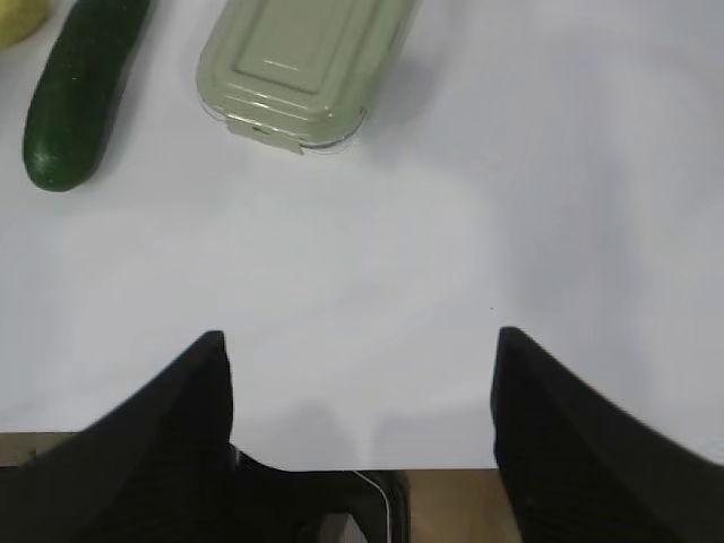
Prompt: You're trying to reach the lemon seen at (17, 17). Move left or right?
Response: Left

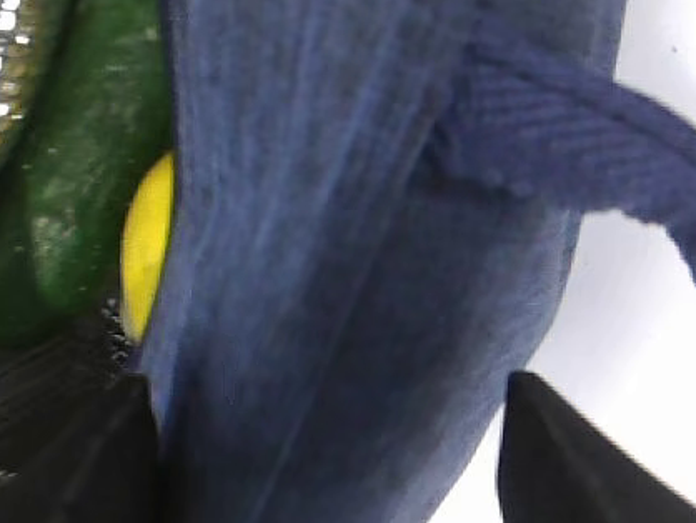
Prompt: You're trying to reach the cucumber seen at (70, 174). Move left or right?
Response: Left

